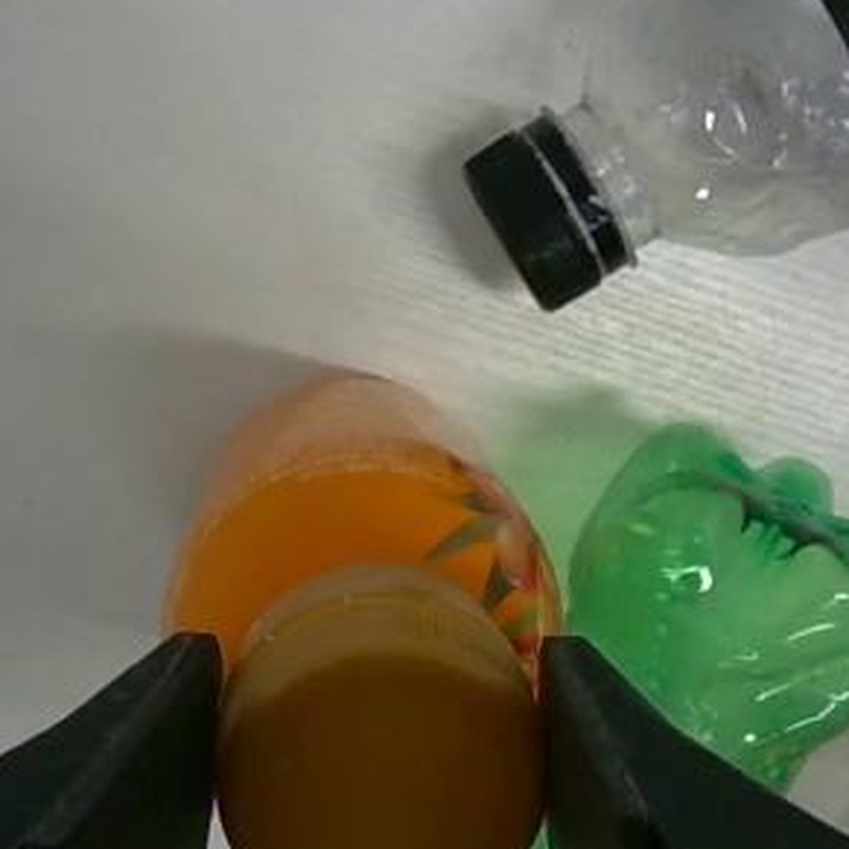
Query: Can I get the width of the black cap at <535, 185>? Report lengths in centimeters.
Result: 2
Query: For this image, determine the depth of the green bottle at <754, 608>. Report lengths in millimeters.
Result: 189
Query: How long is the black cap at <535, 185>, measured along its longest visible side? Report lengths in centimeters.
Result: 3
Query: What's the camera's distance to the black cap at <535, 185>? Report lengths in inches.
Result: 8
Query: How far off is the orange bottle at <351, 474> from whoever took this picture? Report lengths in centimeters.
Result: 16
